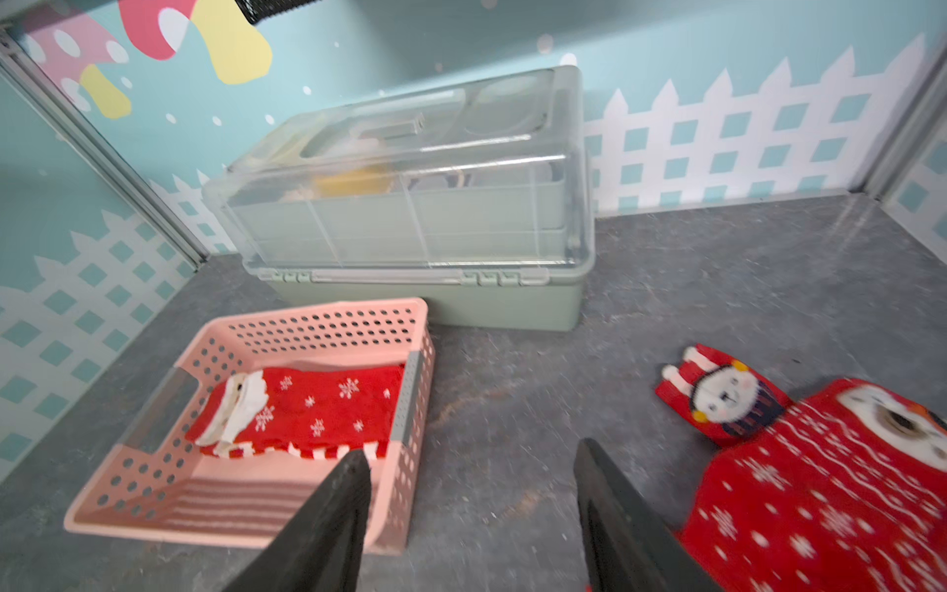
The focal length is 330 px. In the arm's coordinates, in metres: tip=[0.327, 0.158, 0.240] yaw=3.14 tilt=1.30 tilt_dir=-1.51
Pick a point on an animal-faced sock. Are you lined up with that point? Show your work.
Animal-faced sock: pixel (830, 476)
Going straight down, the gripper lands: below the picture
Gap right in the picture ≈ 0.219 m
Gap up in the picture ≈ 0.054 m
Picture right, in the arm's axes = (cos(yaw), sin(yaw)) = (cos(3.14), sin(3.14)) = (-1.000, 0.002)
Picture up, in the arm's axes = (-sin(yaw), cos(yaw)) = (-0.002, -1.000)
Move = gap right × picture right + gap up × picture up = 0.219 × (-1.000, 0.002) + 0.054 × (-0.002, -1.000) = (-0.219, -0.054) m
Goal = tip + move = (0.327, 0.158) + (-0.219, -0.054) = (0.108, 0.104) m
Length of the move = √((-0.219)² + (-0.054)²) = 0.226 m
Lined up (within 0.02 m)? 0.226 ≥ 0.02, so no
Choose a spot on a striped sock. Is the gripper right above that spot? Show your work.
Striped sock: pixel (307, 450)
Going straight down, the gripper lands: below the picture
Gap right in the picture ≈ -0.222 m
Gap up in the picture ≈ 0.114 m
Picture right, in the arm's axes = (cos(yaw), sin(yaw)) = (cos(3.14), sin(3.14)) = (-1.000, 0.002)
Picture up, in the arm's axes = (-sin(yaw), cos(yaw)) = (-0.002, -1.000)
Move = gap right × picture right + gap up × picture up = -0.222 × (-1.000, 0.002) + 0.114 × (-0.002, -1.000) = (0.222, -0.114) m
Goal = tip + move = (0.327, 0.158) + (0.222, -0.114) = (0.549, 0.044) m
Length of the move = √(0.222² + (-0.114)²) = 0.250 m
Lined up (within 0.02 m)? 0.250 ≥ 0.02, so no
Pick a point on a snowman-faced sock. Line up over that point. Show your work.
Snowman-faced sock: pixel (728, 400)
Going straight down, the gripper lands: below the picture
Gap right in the picture ≈ 0.190 m
Gap up in the picture ≈ 0.120 m
Picture right, in the arm's axes = (cos(yaw), sin(yaw)) = (cos(3.14), sin(3.14)) = (-1.000, 0.002)
Picture up, in the arm's axes = (-sin(yaw), cos(yaw)) = (-0.002, -1.000)
Move = gap right × picture right + gap up × picture up = 0.190 × (-1.000, 0.002) + 0.120 × (-0.002, -1.000) = (-0.190, -0.120) m
Goal = tip + move = (0.327, 0.158) + (-0.190, -0.120) = (0.137, 0.038) m
Length of the move = √((-0.190)² + (-0.120)²) = 0.225 m
Lined up already (within 0.02 m)? 0.225 ≥ 0.02, so no
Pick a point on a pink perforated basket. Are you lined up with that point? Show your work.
Pink perforated basket: pixel (328, 328)
Going straight down, the gripper lands: below the picture
Gap right in the picture ≈ -0.216 m
Gap up in the picture ≈ 0.237 m
Picture right, in the arm's axes = (cos(yaw), sin(yaw)) = (cos(3.14), sin(3.14)) = (-1.000, 0.002)
Picture up, in the arm's axes = (-sin(yaw), cos(yaw)) = (-0.002, -1.000)
Move = gap right × picture right + gap up × picture up = -0.216 × (-1.000, 0.002) + 0.237 × (-0.002, -1.000) = (0.216, -0.237) m
Goal = tip + move = (0.327, 0.158) + (0.216, -0.237) = (0.543, -0.079) m
Length of the move = √(0.216² + (-0.237)²) = 0.321 m
Lined up (within 0.02 m)? 0.321 ≥ 0.02, so no
